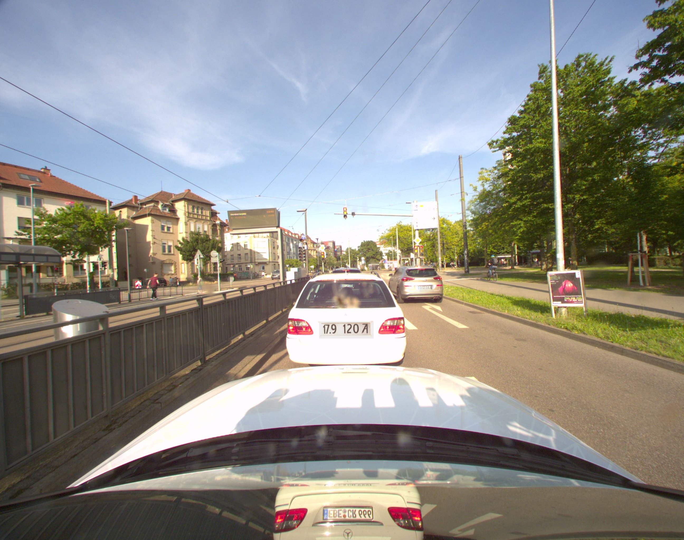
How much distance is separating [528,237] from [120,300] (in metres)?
25.3

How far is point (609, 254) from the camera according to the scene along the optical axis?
4480 centimetres

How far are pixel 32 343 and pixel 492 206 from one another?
86.2 ft

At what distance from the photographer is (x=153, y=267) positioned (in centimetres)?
4394

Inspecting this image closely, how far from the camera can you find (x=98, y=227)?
2898cm

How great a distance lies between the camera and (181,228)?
47.3 metres

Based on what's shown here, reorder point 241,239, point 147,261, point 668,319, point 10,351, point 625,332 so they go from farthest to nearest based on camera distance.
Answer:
point 241,239 > point 147,261 > point 10,351 > point 668,319 > point 625,332

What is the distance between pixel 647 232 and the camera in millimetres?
11881

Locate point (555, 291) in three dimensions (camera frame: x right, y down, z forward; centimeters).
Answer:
(537, 58, 659)

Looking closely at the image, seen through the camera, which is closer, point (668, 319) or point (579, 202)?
point (668, 319)

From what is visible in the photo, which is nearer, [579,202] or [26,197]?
[579,202]

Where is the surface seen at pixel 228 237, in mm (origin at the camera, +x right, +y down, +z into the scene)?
(-36795, -9434, 79484)

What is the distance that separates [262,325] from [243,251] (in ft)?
248

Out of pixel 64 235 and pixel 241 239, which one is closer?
pixel 64 235

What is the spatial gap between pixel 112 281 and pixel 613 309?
43.7 metres

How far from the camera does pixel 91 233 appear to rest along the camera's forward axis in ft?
94.5

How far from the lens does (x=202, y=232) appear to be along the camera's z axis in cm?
5036

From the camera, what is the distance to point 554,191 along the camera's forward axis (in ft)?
21.8

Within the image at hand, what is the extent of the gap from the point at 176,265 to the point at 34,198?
1898 cm

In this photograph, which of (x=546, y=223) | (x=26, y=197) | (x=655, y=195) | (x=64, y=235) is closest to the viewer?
(x=655, y=195)

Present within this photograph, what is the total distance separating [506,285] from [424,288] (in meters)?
6.96

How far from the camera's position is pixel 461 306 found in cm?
979

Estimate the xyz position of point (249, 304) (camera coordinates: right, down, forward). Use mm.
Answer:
(-2076, 763, 5478)
